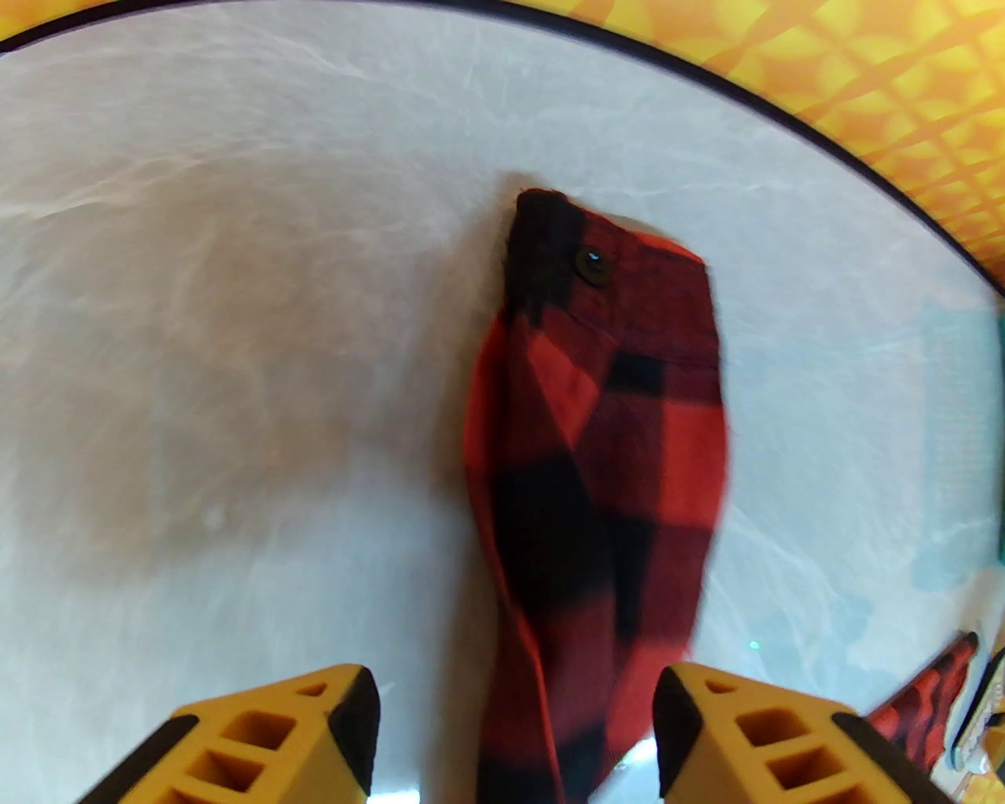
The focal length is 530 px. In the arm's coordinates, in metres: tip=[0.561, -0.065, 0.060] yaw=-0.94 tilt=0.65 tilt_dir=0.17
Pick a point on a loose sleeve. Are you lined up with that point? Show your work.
Loose sleeve: at (604, 440)
Spot straight below the gripper: (419, 602)
Error right in the image ~ 0.050 m
Error up in the image ~ 0.044 m
Image right, in the arm's axes = (cos(yaw), sin(yaw)) = (cos(-0.94), sin(-0.94)) = (0.590, -0.808)
Image up, in the arm's axes = (-sin(yaw), cos(yaw)) = (0.808, 0.590)
Move = error right * image right + error up * image up = 0.050 * (0.590, -0.808) + 0.044 * (0.808, 0.590) = (0.065, -0.014) m
Goal = tip + move = (0.561, -0.065) + (0.065, -0.014) = (0.626, -0.079) m
Length of the move = sqrt(0.065**2 + (-0.014)**2) = 0.066 m
Lined up (within 0.02 m)? 0.066 >= 0.02, so no
